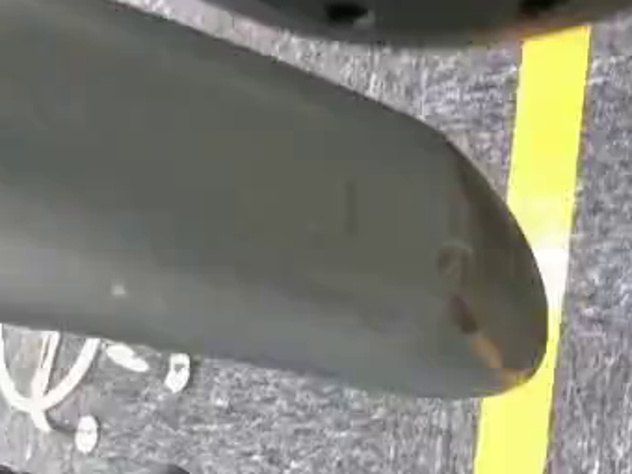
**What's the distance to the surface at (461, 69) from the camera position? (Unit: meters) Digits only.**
0.828

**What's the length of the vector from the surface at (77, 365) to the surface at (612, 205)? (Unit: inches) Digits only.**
29.6

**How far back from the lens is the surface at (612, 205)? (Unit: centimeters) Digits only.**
67.7

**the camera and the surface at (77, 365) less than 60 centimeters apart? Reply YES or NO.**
NO

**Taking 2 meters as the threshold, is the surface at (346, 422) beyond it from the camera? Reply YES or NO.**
NO

